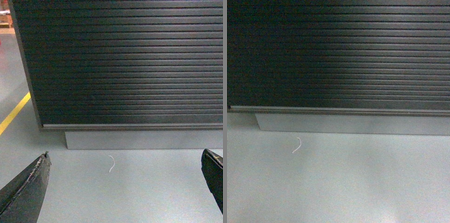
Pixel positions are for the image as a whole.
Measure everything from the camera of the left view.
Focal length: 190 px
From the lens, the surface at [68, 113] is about 77 centimetres away.
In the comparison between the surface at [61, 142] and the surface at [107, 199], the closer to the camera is the surface at [107, 199].
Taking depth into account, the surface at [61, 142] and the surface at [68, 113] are 25 centimetres apart.
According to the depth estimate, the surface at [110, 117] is 77 centimetres from the camera.
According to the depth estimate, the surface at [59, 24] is 61 centimetres from the camera.
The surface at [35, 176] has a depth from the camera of 8 centimetres.
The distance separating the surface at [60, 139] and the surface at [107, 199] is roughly 42 centimetres.
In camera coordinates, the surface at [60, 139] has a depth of 97 centimetres.
